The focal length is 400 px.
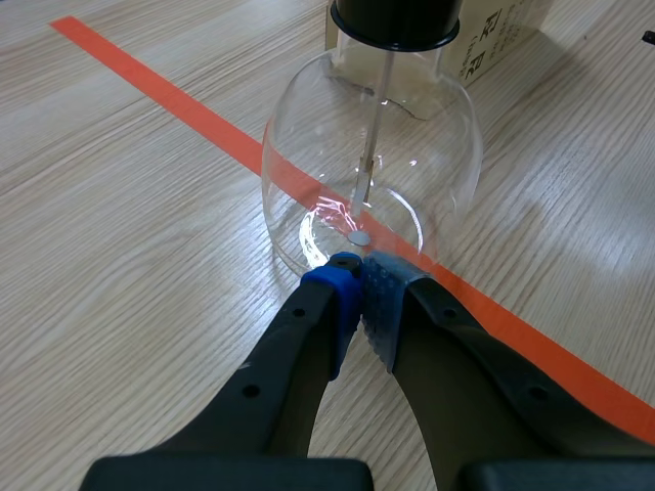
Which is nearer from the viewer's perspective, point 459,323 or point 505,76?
point 459,323

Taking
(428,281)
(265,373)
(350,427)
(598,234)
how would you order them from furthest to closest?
1. (598,234)
2. (350,427)
3. (428,281)
4. (265,373)

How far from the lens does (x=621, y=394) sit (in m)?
0.178

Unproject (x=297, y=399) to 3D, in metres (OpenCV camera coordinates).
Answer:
(-0.006, 0.027, 0.074)

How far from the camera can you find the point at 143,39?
1.020 ft

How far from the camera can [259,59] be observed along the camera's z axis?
302 mm

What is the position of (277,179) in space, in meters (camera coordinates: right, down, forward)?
(-0.021, -0.029, 0.158)

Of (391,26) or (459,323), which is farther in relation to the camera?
(391,26)

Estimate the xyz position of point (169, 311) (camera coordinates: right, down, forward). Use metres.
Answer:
(-0.077, 0.027, 0.190)

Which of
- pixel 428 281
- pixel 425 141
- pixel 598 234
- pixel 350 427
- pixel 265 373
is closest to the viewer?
pixel 265 373

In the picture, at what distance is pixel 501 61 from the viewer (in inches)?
12.40

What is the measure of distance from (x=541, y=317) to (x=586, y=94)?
20.1cm

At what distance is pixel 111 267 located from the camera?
7.93 inches

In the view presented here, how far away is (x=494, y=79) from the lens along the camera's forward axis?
0.302 m

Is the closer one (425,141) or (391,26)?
(391,26)

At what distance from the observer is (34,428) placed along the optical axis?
161 millimetres

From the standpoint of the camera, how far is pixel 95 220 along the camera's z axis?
216 mm

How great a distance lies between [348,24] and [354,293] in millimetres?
78

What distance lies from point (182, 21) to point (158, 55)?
50 mm

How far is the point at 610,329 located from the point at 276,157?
0.179 metres

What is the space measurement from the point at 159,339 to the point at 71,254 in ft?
0.231

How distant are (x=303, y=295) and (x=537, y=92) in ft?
0.933

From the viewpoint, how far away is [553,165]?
255 mm
